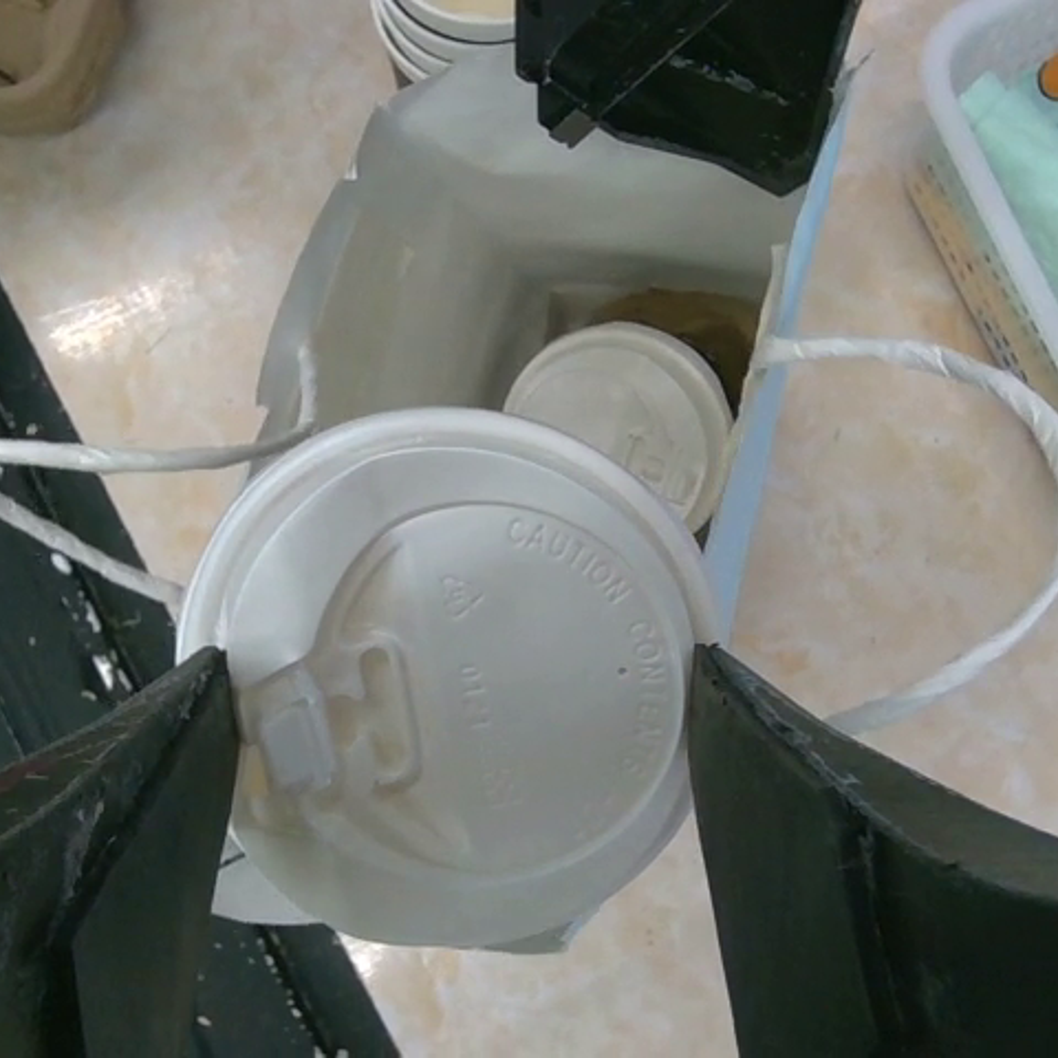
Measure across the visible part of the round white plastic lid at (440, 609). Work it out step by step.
True size ≈ 8.3 cm
Opposite edges: (382, 415), (539, 934)
Apparent size = √((539 - 382)² + (934 - 415)²) = 542 px
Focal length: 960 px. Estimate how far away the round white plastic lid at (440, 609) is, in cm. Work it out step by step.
Depth = focal length × true size / apparent size = 960 × 8.3 / 542 = 14.7 cm
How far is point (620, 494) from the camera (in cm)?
14.1
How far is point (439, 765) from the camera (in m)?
0.145
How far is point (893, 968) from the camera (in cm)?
7.3
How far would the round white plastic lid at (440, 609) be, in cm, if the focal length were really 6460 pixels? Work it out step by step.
Depth = focal length × true size / apparent size = 6460 × 8.3 / 542 = 98.9 cm
